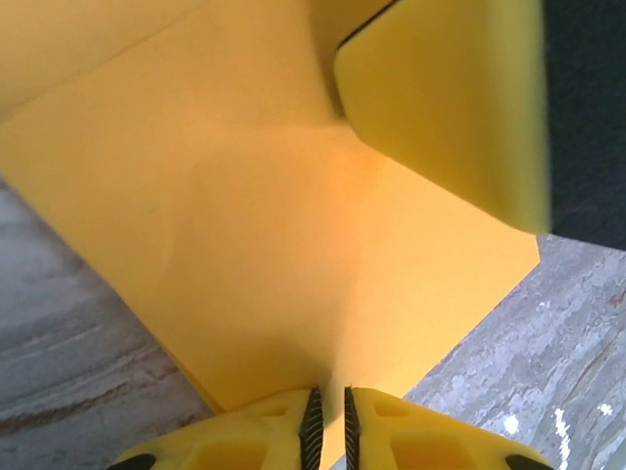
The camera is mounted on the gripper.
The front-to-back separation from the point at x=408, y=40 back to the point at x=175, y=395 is 21mm.
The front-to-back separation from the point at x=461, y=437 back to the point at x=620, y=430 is 124mm.
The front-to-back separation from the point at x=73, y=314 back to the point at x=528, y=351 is 69mm.
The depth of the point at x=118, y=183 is 65mm.
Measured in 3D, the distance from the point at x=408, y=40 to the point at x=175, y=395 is 67mm.
